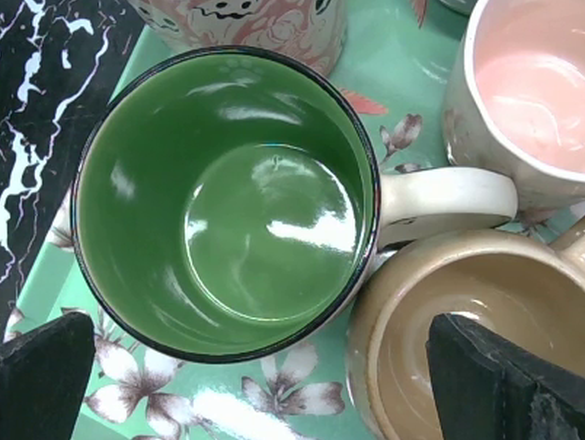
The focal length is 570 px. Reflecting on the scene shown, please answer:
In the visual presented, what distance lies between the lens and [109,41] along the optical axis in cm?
32.0

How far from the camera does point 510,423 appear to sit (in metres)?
0.096

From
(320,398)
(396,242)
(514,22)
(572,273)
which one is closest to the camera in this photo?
(572,273)

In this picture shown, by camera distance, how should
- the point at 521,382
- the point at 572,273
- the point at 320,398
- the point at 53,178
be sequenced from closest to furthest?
the point at 521,382 → the point at 572,273 → the point at 320,398 → the point at 53,178

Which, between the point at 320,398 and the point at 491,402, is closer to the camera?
the point at 491,402

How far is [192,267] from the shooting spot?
0.277m

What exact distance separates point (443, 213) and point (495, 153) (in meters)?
0.035

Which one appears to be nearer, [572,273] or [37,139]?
[572,273]

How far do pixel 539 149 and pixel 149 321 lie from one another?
196mm

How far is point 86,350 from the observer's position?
0.141 meters

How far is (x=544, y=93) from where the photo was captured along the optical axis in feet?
0.907

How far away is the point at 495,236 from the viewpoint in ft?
0.636

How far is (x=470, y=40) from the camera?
198 millimetres

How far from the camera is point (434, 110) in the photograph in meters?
0.287

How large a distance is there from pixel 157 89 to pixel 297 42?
0.220ft

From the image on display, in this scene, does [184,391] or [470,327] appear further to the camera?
[184,391]

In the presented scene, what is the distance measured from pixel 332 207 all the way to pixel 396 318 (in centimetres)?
6.1

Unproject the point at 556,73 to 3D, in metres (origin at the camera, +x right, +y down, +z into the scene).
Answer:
(0.125, -0.069, 0.276)

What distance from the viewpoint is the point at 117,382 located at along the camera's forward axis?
29.1 centimetres

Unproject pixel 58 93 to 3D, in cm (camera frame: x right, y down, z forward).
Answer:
(-12.9, -6.9, 32.0)

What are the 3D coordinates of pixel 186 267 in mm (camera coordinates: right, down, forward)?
(-51, 23, 275)

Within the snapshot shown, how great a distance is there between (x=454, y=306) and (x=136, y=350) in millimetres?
161

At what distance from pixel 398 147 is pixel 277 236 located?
7.4 cm
